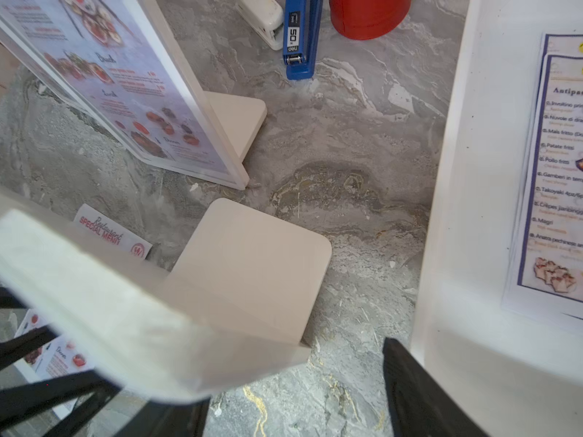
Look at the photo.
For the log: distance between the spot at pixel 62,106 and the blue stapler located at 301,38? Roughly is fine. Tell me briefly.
It's about 432 mm.
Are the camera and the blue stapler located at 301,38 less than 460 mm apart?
yes
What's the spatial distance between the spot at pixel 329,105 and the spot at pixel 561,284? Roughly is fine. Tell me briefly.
Roughly 258 mm in a straight line.
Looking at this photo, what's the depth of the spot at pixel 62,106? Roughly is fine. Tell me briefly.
427 mm from the camera.
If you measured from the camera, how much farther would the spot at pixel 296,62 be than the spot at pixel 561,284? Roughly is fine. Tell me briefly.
92 mm behind.
